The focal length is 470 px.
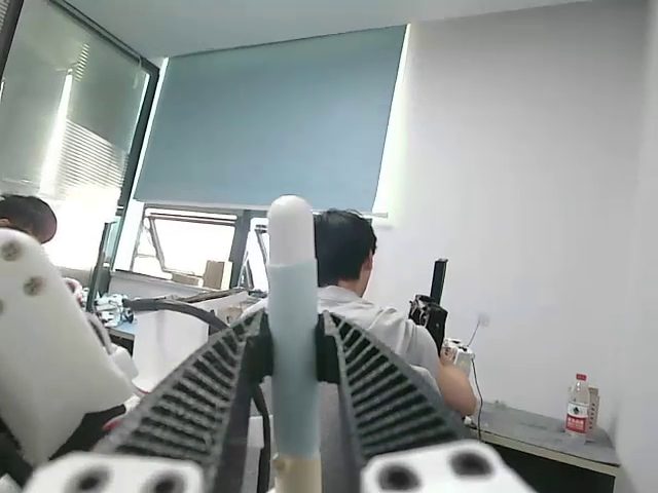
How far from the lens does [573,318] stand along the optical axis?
1.635 m

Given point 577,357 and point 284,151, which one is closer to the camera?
point 577,357

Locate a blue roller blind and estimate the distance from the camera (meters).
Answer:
[267, 114], 2.470 meters

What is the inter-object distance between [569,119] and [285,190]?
125.6 centimetres

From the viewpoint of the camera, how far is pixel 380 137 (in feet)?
6.976

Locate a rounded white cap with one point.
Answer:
(291, 231)

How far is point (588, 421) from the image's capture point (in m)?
1.503

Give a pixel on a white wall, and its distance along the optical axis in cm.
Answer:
(513,206), 180.7 cm

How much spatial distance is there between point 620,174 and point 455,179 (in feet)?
1.880

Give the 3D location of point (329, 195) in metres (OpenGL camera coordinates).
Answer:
(0.032, 0.225, -2.186)

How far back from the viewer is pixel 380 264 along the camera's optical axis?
6.629 feet

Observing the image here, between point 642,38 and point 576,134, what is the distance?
16.18 inches

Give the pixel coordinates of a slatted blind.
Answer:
(72, 154)

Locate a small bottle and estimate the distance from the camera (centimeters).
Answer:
(579, 406), 152.1 centimeters

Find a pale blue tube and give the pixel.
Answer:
(293, 390)

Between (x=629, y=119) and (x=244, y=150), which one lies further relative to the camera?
(x=244, y=150)

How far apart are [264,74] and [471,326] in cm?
169.9

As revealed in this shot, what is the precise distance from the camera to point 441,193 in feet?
6.408

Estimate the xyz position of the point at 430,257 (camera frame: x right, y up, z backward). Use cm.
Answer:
(44.5, -5.8, -192.5)

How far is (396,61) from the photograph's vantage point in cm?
216.4

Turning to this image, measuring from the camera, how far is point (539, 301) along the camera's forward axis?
1.700m

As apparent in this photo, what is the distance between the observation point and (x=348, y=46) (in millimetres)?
2310
